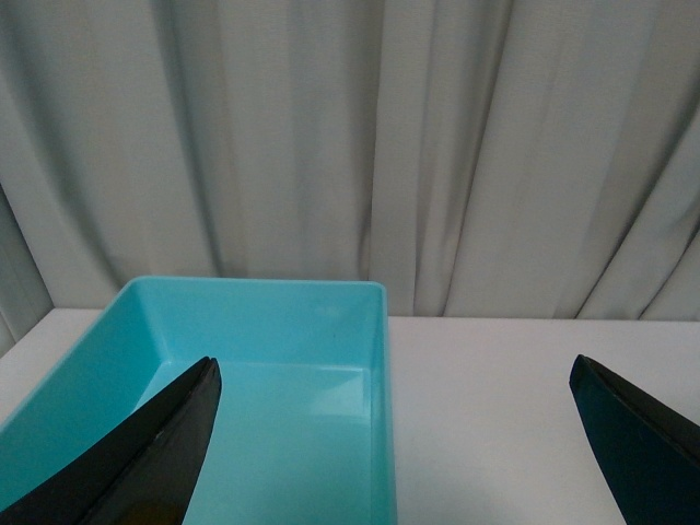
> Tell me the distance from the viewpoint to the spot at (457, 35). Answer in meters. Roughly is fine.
0.36 m
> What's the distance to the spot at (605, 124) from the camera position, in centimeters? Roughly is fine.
39 cm
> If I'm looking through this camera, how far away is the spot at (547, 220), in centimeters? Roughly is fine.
44 cm
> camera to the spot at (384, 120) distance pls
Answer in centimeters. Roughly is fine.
38 cm
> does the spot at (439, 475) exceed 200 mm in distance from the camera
yep
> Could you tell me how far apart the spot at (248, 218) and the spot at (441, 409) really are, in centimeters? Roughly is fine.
27 cm
